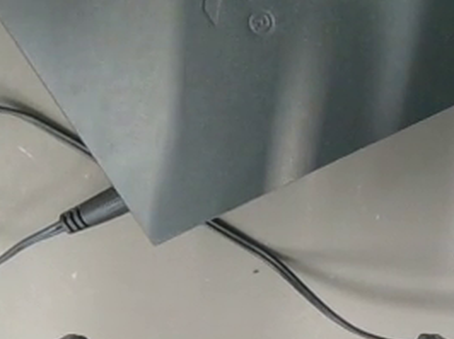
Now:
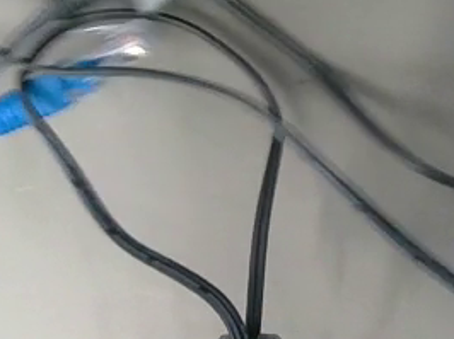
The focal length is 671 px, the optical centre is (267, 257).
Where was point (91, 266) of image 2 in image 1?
out of view
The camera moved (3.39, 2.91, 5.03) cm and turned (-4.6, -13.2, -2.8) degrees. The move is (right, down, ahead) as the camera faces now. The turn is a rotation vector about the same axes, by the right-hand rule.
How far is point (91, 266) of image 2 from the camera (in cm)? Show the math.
In image 1: out of view, so can't triangulate
Depth by eye: about 21.6 cm
